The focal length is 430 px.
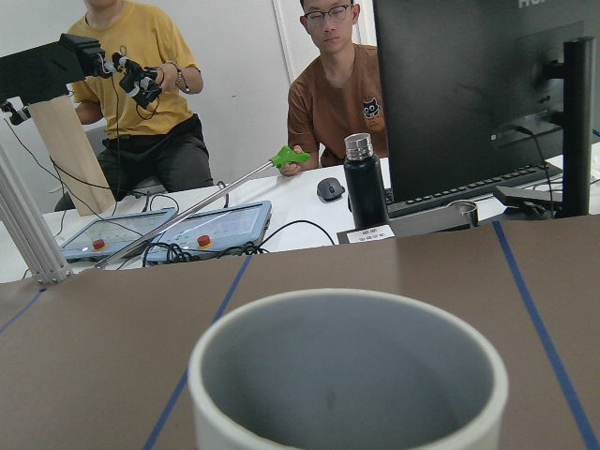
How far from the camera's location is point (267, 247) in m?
0.989

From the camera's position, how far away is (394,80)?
2.074 feet

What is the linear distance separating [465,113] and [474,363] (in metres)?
0.628

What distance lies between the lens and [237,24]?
2387 millimetres

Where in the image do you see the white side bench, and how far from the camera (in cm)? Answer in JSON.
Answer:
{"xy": [281, 212], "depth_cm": 115.2}

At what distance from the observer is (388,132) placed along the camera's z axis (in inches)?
26.45

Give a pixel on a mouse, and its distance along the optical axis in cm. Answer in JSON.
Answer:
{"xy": [330, 190], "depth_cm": 114.7}

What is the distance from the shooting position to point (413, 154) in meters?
0.693

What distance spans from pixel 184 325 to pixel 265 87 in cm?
212.7

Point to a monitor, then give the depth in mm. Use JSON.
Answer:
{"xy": [469, 83], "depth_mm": 658}

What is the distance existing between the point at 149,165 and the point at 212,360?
1.784m

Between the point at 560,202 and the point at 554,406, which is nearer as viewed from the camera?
the point at 554,406

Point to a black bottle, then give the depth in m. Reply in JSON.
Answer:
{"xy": [364, 178], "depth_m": 0.813}

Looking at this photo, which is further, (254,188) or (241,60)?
(241,60)

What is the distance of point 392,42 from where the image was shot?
0.608 m

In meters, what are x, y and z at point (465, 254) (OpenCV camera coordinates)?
(0.230, 0.043, 0.608)

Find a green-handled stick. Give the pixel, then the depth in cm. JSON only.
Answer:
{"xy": [291, 157], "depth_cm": 132.5}

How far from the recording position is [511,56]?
65.5 centimetres

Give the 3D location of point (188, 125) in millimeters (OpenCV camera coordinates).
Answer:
(-477, -418, 1841)

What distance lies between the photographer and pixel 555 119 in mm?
719

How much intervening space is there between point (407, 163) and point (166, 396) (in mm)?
484

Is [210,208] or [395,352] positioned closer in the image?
[395,352]
